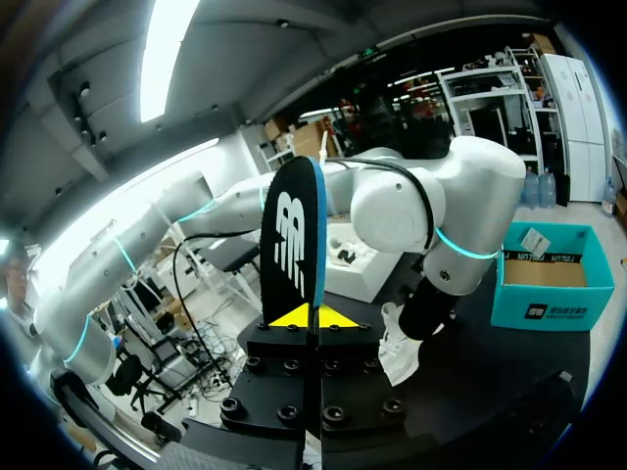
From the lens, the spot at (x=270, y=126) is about 465 cm away.
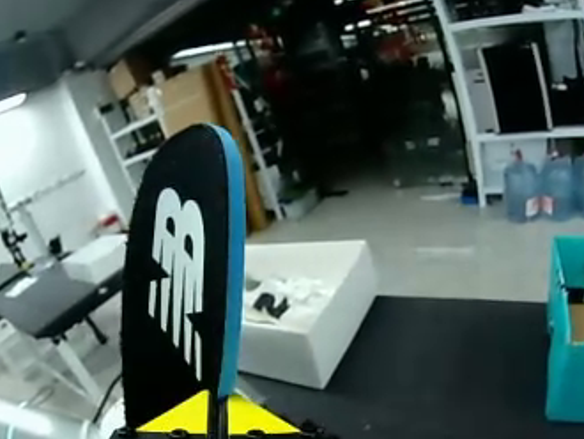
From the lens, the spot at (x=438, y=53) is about 294 cm away.
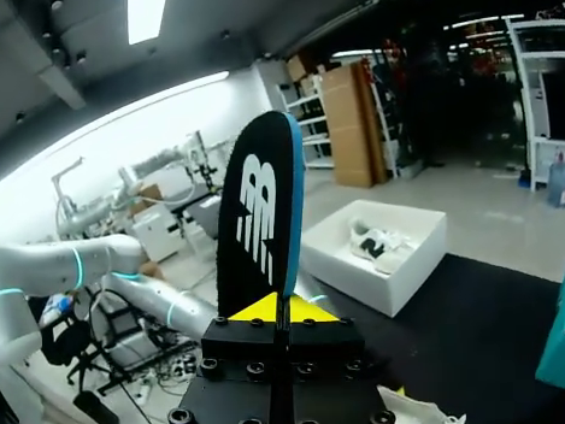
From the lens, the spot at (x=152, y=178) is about 392 cm away.
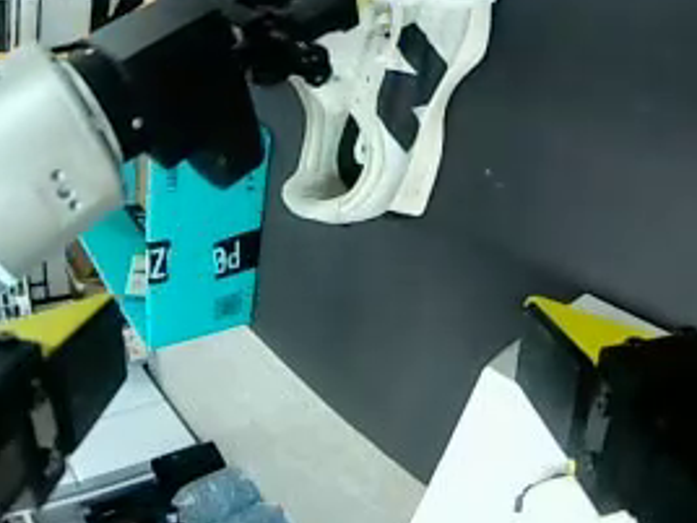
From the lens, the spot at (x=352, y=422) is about 65 cm away.
